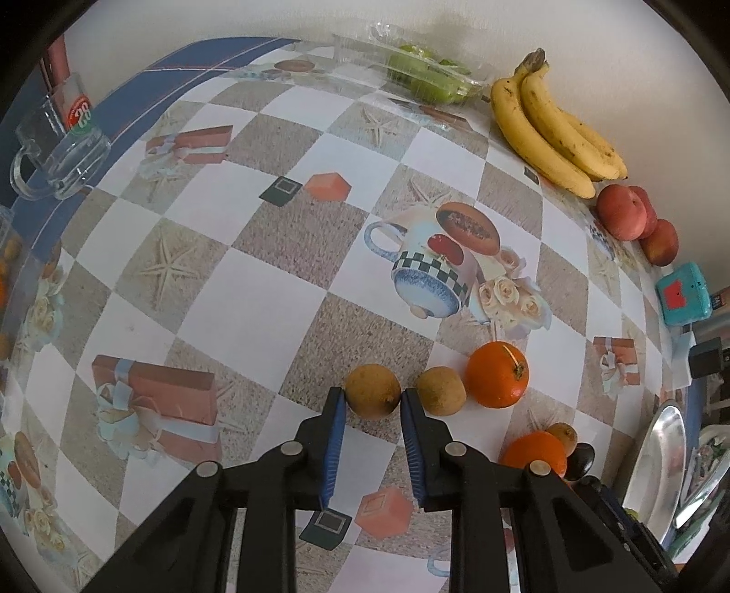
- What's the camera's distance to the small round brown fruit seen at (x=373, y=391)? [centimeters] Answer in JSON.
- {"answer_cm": 11.7}
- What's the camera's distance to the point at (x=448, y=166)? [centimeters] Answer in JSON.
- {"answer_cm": 21.1}
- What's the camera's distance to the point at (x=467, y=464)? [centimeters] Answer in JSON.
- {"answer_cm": 6.1}
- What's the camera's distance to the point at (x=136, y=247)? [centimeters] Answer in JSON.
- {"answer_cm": 14.2}
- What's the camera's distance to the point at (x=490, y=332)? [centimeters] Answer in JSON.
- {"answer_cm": 16.4}
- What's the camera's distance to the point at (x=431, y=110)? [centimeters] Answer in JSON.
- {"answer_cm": 25.1}
